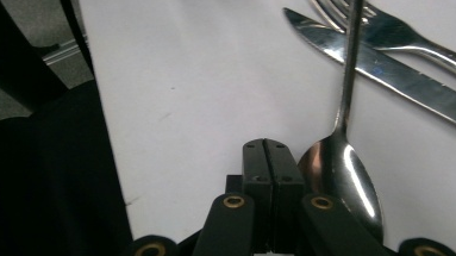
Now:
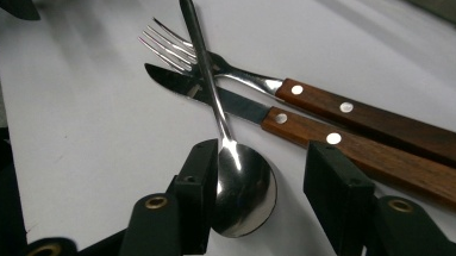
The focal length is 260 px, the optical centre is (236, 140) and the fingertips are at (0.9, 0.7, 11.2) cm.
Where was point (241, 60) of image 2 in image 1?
[434, 33]
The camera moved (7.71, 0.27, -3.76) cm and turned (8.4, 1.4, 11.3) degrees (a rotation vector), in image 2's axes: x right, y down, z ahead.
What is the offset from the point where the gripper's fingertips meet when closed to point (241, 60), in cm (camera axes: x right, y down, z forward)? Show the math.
In image 1: (434, 33)
Lens distortion: small
Without the rotation = (434, 33) rotated by (-8.4, -1.4, -11.3) degrees = (394, 44)
Shift in x = 394 - 241 = 153 px
Pixels from centre = 394 - 236 = 158 px
Depth = (focal length · move right - pixels from centre · move ahead) / shift = (260 · 7.71 - 158 · (-3.76)) / 153 = (2004.6 - (-594.08)) / 153 = 2598.68 / 153 = 17.0 cm
Right of the camera = (x - centre x) · depth / focal length = (241 - 236) · 17.0 / 260 = 0.3 cm
Down from the camera = (y - centre y) · depth / focal length = (60 - 140) · 17.0 / 260 = -5.2 cm
From the fingertips = (right, down, depth) - fingertips = (0.3, -5.2, 17.0) - (0.9, 0.7, 11.2) = (-0.6, -5.9, 5.8) cm
Between the fingers? no
